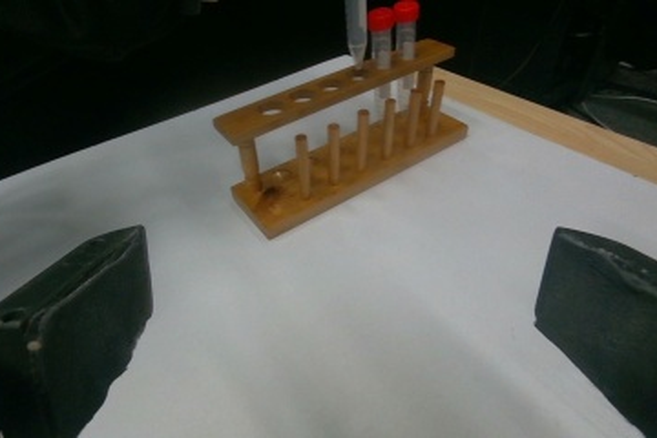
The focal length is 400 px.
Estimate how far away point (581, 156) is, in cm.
37.5
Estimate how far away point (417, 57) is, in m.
0.37
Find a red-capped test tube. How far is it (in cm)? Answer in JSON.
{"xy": [378, 41], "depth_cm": 33.5}
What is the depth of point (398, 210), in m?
0.34
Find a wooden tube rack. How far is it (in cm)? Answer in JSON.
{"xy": [285, 194], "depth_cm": 34.5}
